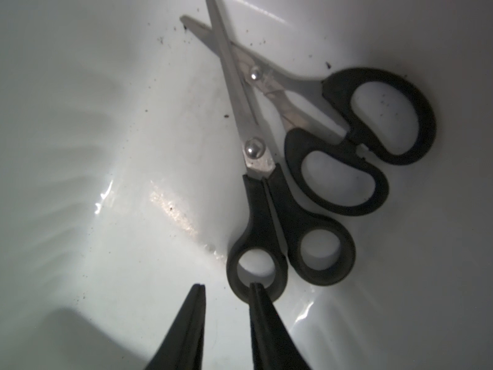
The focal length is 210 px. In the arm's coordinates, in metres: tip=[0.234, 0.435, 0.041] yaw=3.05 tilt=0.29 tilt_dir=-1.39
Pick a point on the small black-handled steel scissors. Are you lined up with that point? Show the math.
Small black-handled steel scissors: pixel (263, 205)
Spot straight below the gripper: (228, 276)
Offset right in the picture ~ 0.017 m
Offset up in the picture ~ 0.038 m
Picture right, in the arm's axes = (cos(yaw), sin(yaw)) = (cos(3.05), sin(3.05)) = (-0.996, 0.091)
Picture up, in the arm's axes = (-sin(yaw), cos(yaw)) = (-0.091, -0.996)
Move = offset right * picture right + offset up * picture up = 0.017 * (-0.996, 0.091) + 0.038 * (-0.091, -0.996) = (-0.020, -0.036) m
New position = tip + move = (0.234, 0.435) + (-0.020, -0.036) = (0.214, 0.399) m
Length of the move = sqrt((-0.020)**2 + (-0.036)**2) = 0.041 m
Lined up (within 0.02 m)? 0.041 >= 0.02, so no
